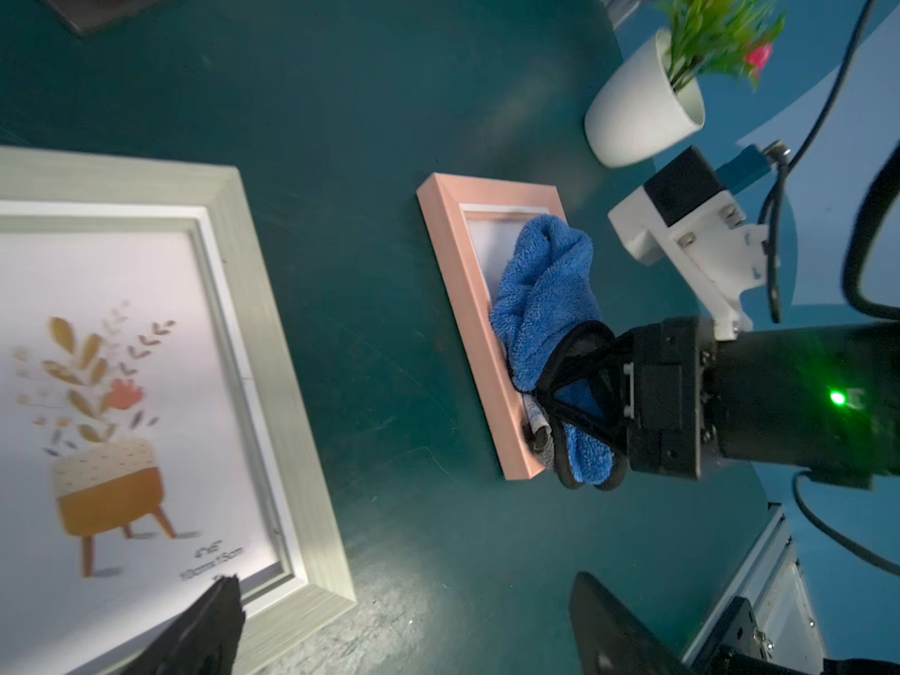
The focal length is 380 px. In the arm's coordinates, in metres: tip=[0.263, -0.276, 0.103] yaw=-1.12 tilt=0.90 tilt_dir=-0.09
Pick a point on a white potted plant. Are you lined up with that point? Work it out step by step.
White potted plant: at (638, 111)
Where the gripper would land, going straight down: (300, 518)
Offset right in the image ≈ 0.277 m
Offset up in the image ≈ 0.314 m
Image right, in the arm's axes = (cos(yaw), sin(yaw)) = (cos(-1.12), sin(-1.12)) = (0.436, -0.900)
Image up, in the arm's axes = (-sin(yaw), cos(yaw)) = (0.900, 0.436)
Move = offset right * image right + offset up * image up = 0.277 * (0.436, -0.900) + 0.314 * (0.900, 0.436) = (0.403, -0.112) m
Target = tip + move = (0.263, -0.276) + (0.403, -0.112) = (0.666, -0.388) m
Length of the move = sqrt(0.403^2 + (-0.112)^2) = 0.418 m
Lined up (within 0.02 m)? 0.418 >= 0.02, so no
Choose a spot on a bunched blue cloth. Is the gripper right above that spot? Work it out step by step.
Bunched blue cloth: at (545, 293)
Where the gripper would land, going straight down: (300, 518)
Offset right in the image ≈ 0.128 m
Offset up in the image ≈ 0.113 m
Image right, in the arm's axes = (cos(yaw), sin(yaw)) = (cos(-1.12), sin(-1.12)) = (0.436, -0.900)
Image up, in the arm's axes = (-sin(yaw), cos(yaw)) = (0.900, 0.436)
Move = offset right * image right + offset up * image up = 0.128 * (0.436, -0.900) + 0.113 * (0.900, 0.436) = (0.158, -0.066) m
Target = tip + move = (0.263, -0.276) + (0.158, -0.066) = (0.421, -0.342) m
Length of the move = sqrt(0.158^2 + (-0.066)^2) = 0.171 m
Lined up (within 0.02 m)? 0.171 >= 0.02, so no
